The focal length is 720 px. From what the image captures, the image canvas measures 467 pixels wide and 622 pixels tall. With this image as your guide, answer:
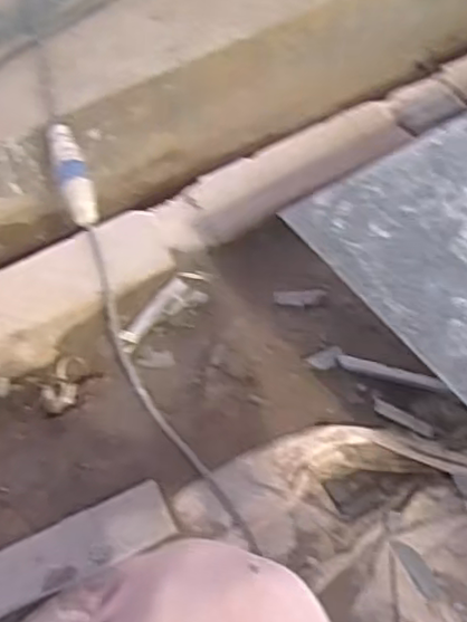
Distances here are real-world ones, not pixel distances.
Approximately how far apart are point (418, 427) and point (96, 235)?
525mm

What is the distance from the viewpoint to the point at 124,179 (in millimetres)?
1453

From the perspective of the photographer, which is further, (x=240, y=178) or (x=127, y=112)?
(x=127, y=112)

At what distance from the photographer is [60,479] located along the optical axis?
0.894 m

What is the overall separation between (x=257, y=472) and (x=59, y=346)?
0.383 meters

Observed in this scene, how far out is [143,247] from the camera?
1.062 m

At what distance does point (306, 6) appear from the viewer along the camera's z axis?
4.661 feet

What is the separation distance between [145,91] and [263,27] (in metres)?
0.257

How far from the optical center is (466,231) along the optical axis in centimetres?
79.9

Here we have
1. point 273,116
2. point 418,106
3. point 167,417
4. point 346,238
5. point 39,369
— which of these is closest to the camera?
point 346,238

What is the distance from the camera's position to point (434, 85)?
1.228 metres

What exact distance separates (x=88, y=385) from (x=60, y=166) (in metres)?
0.415

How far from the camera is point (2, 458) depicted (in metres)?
0.923

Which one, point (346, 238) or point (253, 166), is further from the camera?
point (253, 166)

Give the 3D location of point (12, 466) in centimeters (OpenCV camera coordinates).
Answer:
(-28.5, 20.1, 91.7)

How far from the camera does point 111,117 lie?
4.409ft

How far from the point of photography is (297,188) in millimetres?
1103

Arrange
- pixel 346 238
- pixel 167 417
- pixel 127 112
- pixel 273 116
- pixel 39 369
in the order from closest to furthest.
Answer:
pixel 346 238, pixel 167 417, pixel 39 369, pixel 127 112, pixel 273 116

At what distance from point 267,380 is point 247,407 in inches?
2.00

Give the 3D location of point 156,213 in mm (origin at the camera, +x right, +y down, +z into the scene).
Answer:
(-117, -147, 1095)

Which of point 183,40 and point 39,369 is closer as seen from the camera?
point 39,369

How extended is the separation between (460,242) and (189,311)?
0.403m

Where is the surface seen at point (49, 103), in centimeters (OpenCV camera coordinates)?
(-33.5, -37.7, 131.2)
